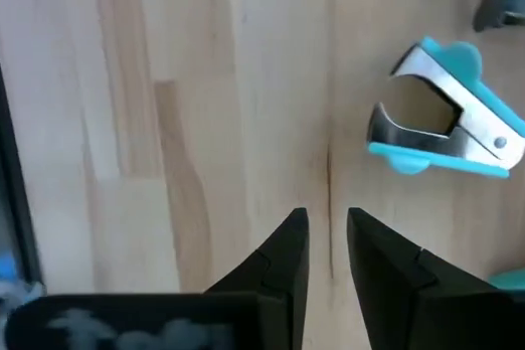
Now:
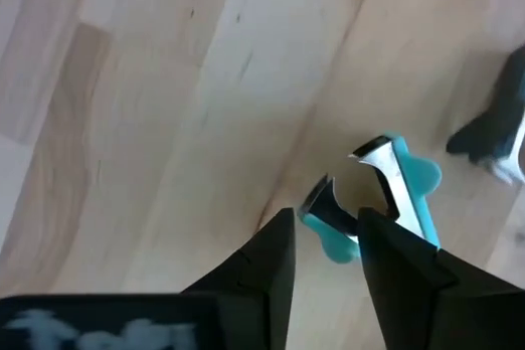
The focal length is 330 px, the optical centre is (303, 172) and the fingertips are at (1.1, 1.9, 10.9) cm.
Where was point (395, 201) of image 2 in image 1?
[452, 98]
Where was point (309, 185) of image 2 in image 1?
[364, 122]
